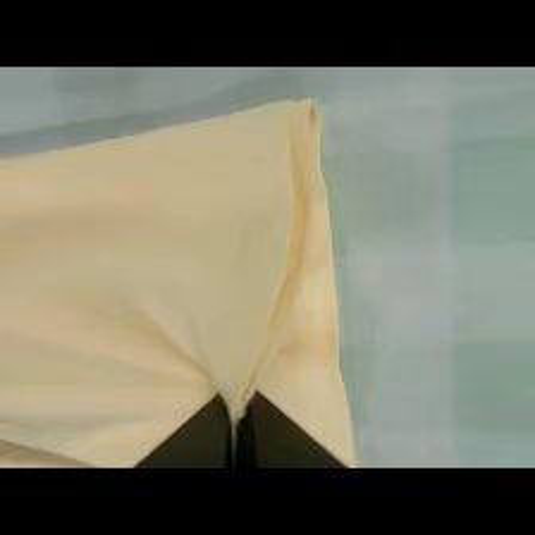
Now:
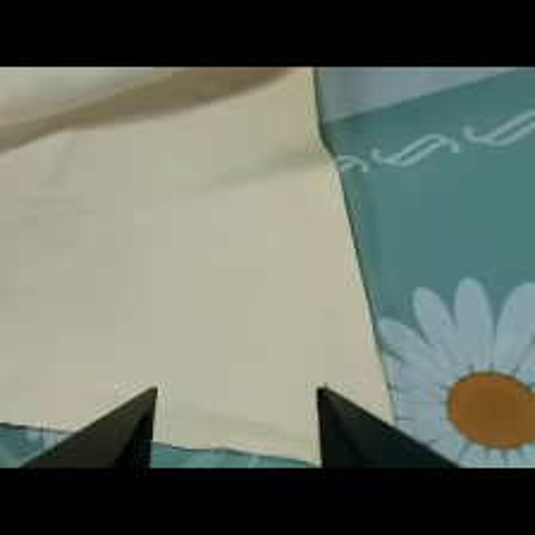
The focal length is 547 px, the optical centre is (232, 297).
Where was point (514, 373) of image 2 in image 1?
out of view
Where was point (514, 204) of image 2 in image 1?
out of view
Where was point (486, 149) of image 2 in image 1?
out of view
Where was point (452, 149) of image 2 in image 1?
out of view
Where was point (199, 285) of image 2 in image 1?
out of view
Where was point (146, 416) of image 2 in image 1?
on the gripper
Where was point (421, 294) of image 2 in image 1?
out of view
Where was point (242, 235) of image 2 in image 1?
out of view
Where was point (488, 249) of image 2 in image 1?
out of view
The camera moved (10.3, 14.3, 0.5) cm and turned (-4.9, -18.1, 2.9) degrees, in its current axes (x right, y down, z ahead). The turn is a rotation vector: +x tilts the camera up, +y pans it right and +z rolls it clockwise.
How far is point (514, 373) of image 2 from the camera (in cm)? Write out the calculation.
Same point in image 1: out of view, so can't triangulate
Depth ≈ 22.8 cm
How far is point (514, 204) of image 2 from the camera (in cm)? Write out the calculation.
Same point in image 1: out of view, so can't triangulate
Depth ≈ 20.4 cm
